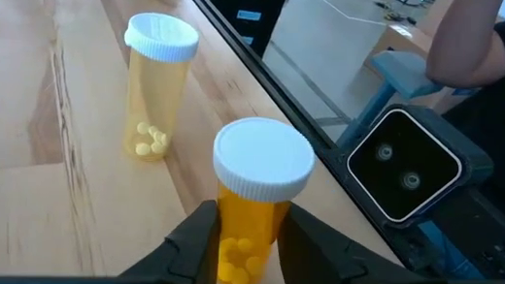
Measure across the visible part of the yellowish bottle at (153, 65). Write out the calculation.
Real span ≈ 6.5 cm
Edges: (129, 152), (168, 14)
Span in pixels = √((168 − 129)² + (152 − 14)²) = 143 px
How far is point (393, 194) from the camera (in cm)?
15.2
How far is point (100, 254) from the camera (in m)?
0.114
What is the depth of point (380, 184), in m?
0.157
